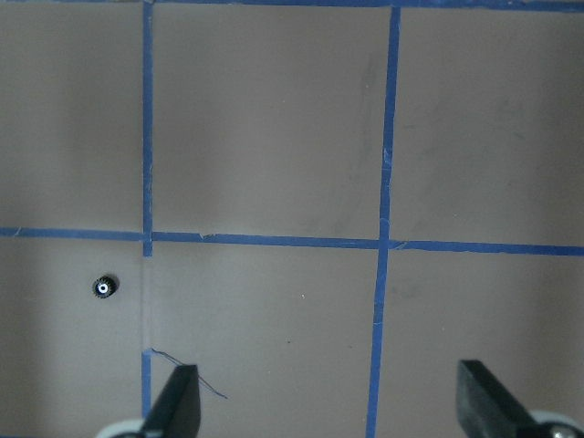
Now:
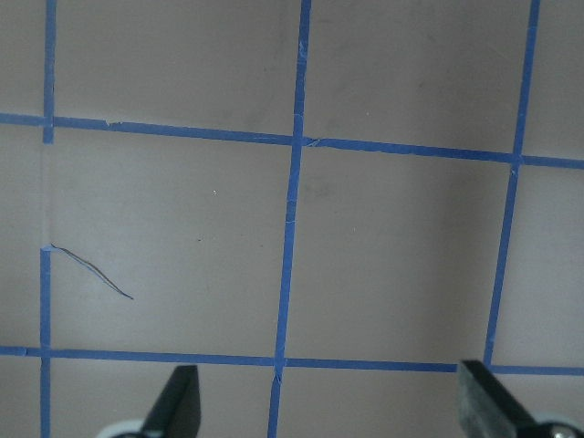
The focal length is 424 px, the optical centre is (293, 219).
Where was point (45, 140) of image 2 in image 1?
[144, 254]
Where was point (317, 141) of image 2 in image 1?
[403, 244]
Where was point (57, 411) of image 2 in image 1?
out of view
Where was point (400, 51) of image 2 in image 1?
[487, 151]
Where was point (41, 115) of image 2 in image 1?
[141, 231]
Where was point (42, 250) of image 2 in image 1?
[143, 354]
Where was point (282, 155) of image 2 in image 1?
[368, 258]
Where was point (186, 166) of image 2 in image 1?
[275, 273]
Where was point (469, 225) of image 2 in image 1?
[565, 322]
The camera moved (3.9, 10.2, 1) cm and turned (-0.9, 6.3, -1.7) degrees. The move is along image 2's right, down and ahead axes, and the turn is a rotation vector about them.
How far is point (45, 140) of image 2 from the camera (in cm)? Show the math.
Match in image 1: (144, 254)
Lens distortion: small
Corrected for the turn = (144, 254) rotated by (0.9, -6.3, 1.7) degrees = (89, 243)
Shift in y = 243 - 140 = 103 px
Pixels from centre = 243 - 219 = 24 px
Depth = (focal length * move down - pixels from centre * move ahead) / shift = (424 * 10.2 - 24 * 1) / 103 = (4324.8 - 24) / 103 = 4300.8 / 103 = 41.8 cm
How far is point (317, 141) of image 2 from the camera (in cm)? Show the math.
Match in image 1: (403, 244)
Lens distortion: small
Corrected for the turn = (403, 244) rotated by (0.9, -6.3, 1.7) degrees = (354, 239)
Shift in y = 239 - 141 = 98 px
Pixels from centre = 239 - 219 = 20 px
Depth = (focal length * move down - pixels from centre * move ahead) / shift = (424 * 10.2 - 20 * 1) / 98 = (4324.8 - 20) / 98 = 4304.8 / 98 = 43.9 cm
